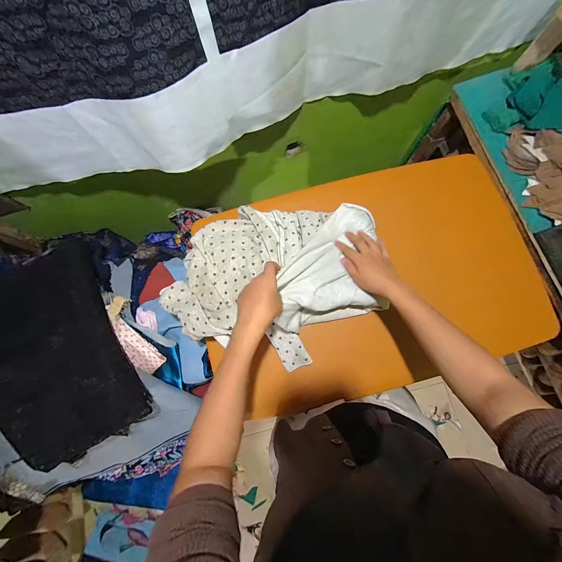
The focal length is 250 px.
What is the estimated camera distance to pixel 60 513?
93.9 centimetres

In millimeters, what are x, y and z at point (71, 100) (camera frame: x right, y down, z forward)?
(-425, -366, 516)

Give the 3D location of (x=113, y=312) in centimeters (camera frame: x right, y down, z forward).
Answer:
(-42.4, 7.9, 64.2)

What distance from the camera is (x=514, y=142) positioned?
2.349ft

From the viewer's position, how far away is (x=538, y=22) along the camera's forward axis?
27.33 inches

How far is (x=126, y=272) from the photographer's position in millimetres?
714

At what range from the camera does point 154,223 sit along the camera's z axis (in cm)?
124.2

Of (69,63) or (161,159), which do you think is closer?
(69,63)

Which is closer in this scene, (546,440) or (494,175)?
(546,440)

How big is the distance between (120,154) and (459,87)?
0.990 m

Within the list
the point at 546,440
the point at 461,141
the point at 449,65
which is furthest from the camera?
the point at 461,141

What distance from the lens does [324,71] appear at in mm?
686

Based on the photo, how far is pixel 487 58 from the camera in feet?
2.559

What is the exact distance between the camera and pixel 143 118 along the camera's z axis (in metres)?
0.566

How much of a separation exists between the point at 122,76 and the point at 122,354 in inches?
23.58

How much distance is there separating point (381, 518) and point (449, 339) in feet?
0.826

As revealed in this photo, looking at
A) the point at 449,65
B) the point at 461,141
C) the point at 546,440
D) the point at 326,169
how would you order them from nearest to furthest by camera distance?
the point at 546,440 → the point at 449,65 → the point at 461,141 → the point at 326,169

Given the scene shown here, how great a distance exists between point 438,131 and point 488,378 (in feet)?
3.167

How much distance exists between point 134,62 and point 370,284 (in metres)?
0.588

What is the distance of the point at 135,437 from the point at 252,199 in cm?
97.6

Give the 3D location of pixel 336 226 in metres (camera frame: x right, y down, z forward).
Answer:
(0.116, -0.112, 0.524)

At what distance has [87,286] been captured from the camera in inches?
26.69

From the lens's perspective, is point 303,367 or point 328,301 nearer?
point 328,301
